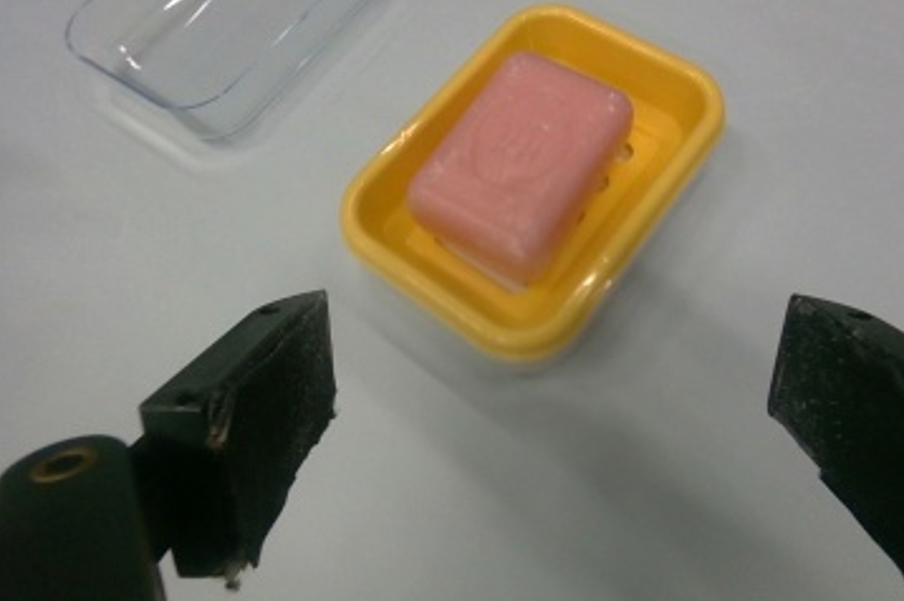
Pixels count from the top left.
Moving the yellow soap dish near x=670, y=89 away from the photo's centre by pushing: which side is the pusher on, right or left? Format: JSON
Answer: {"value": "left"}
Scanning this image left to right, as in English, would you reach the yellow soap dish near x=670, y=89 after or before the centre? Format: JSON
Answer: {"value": "after"}
